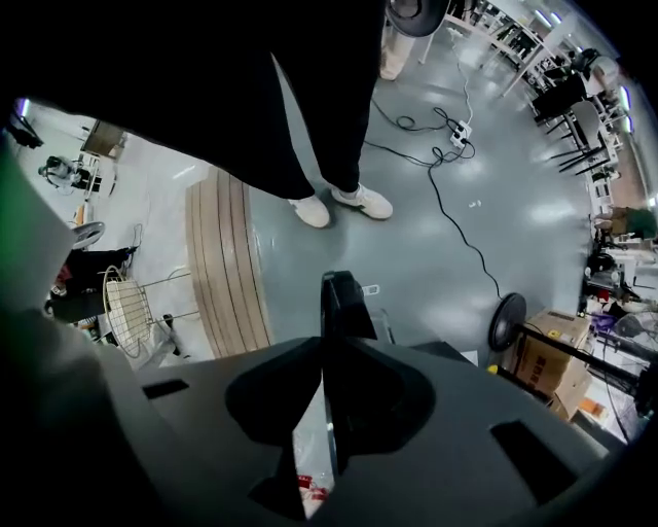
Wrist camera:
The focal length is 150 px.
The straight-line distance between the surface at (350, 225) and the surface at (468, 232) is 645mm.
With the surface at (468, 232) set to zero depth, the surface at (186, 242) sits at 172mm.
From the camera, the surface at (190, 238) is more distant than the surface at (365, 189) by 250mm.
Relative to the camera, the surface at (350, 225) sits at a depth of 678mm.
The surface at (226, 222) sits 758mm from the camera.
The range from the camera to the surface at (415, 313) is 693mm.
